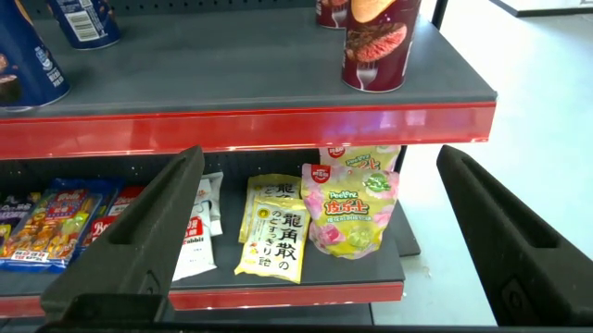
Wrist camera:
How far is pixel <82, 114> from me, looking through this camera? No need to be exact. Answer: 283 mm.
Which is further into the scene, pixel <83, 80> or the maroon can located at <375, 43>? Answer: Pixel <83, 80>.
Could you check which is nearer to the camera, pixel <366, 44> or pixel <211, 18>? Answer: Pixel <366, 44>.
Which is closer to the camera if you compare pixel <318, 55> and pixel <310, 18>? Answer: Pixel <318, 55>.
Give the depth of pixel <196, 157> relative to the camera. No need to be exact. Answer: 121 mm.
